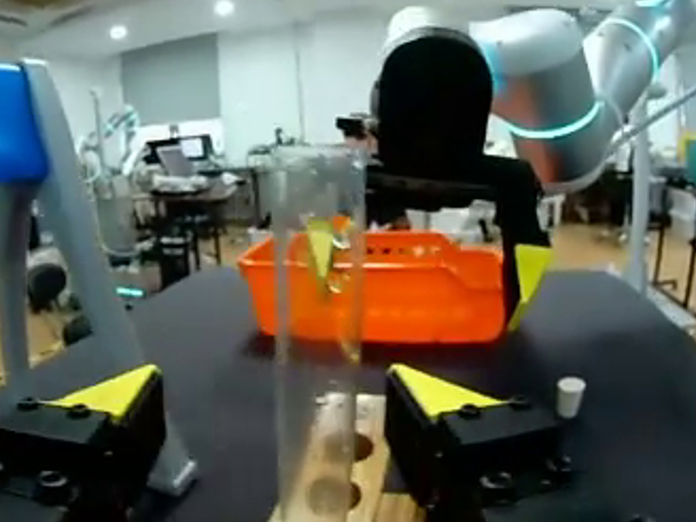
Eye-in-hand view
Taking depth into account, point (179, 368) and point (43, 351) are 2124 millimeters apart.
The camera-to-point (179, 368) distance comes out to 412 millimeters.
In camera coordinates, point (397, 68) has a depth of 242 millimeters.
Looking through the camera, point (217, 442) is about 305 millimeters away.
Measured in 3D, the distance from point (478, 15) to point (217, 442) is 5572 millimeters.
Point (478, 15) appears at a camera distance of 4675 millimeters.
